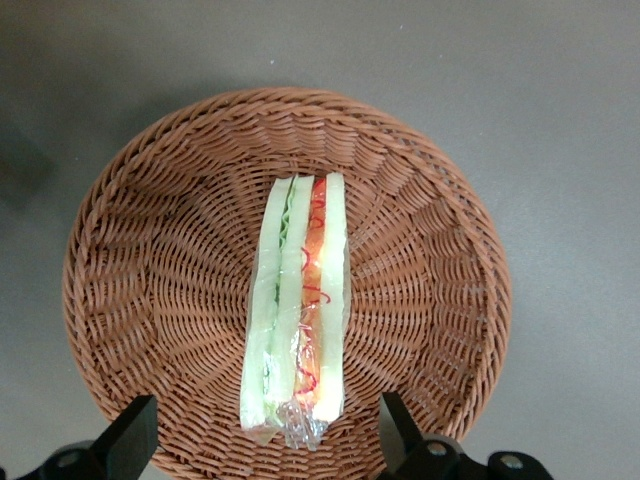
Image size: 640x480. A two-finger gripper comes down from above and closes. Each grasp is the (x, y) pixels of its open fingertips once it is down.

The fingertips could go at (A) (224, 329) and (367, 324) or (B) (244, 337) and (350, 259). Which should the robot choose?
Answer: A

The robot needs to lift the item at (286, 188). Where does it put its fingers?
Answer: [[229, 294], [363, 304]]

